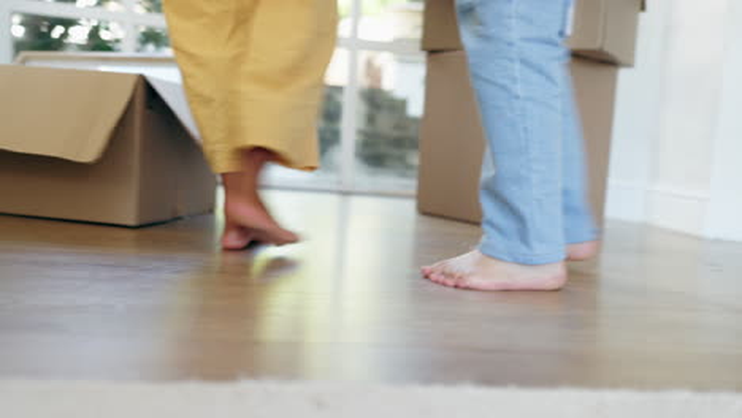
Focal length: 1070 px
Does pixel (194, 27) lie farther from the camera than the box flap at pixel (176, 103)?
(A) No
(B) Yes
(A)
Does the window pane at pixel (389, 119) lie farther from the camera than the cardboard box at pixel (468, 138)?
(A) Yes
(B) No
(A)
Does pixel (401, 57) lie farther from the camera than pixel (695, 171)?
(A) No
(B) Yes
(B)
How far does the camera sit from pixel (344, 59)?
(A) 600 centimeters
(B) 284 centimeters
(B)
